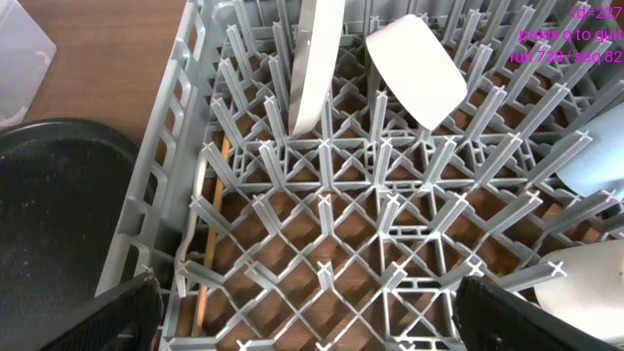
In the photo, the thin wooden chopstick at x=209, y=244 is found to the left of the gripper.
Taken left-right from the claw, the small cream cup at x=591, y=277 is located 7.6 inches right.
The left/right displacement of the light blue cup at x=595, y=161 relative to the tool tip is 9.9 inches right.
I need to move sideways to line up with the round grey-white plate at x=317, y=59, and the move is 0.2 inches right.
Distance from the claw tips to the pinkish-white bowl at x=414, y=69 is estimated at 9.6 inches.
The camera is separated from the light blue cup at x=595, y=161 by 10.9 inches.
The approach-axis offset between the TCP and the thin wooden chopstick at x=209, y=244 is 7.6 inches.
